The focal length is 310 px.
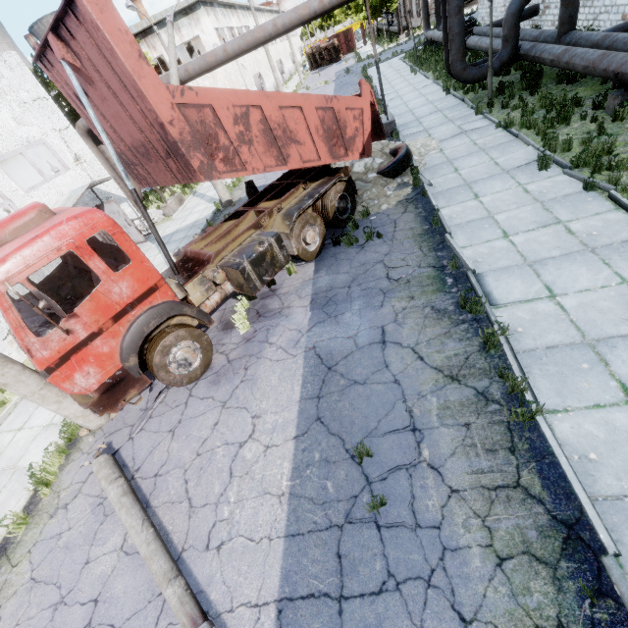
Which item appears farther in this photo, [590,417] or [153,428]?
[153,428]

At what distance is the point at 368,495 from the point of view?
4039mm

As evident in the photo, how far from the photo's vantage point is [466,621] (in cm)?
300

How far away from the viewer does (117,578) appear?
442 centimetres

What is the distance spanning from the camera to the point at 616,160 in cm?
728

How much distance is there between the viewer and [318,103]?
728 cm

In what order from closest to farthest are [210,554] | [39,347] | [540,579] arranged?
[540,579] < [210,554] < [39,347]

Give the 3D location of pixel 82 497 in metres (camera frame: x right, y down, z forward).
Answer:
(-4.15, 3.30, 5.64)

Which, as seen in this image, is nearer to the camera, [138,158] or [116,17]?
[116,17]

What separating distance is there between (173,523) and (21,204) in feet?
43.1

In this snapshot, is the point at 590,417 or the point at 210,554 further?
the point at 210,554

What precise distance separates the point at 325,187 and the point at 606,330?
6500 mm

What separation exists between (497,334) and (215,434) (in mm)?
5040

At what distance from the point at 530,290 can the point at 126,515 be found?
7456 mm

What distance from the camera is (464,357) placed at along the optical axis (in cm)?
501

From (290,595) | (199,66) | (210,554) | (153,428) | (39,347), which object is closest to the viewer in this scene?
(290,595)

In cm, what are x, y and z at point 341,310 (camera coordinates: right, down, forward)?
(61, -7, 684)

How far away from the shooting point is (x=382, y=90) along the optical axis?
43.8ft

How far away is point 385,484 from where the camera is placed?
4062 millimetres

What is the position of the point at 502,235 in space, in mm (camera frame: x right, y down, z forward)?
(4072, -1682, 6770)

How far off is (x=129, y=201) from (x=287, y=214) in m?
12.9

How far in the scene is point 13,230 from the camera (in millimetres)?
4906

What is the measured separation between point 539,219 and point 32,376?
34.5 feet
